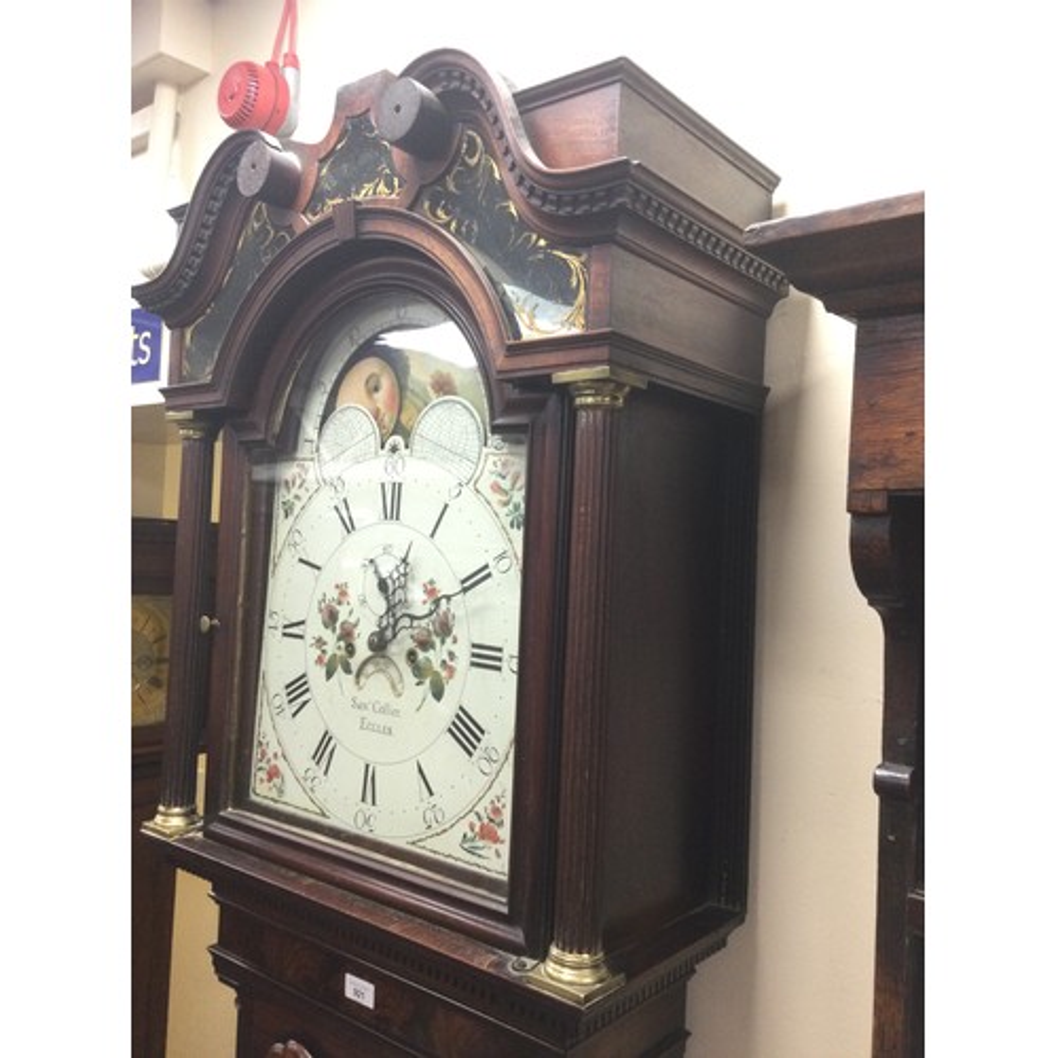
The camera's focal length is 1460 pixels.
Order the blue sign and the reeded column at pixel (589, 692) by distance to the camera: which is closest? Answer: the reeded column
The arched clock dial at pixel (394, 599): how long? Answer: 0.46 meters
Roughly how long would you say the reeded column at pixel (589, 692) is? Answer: 0.46 meters
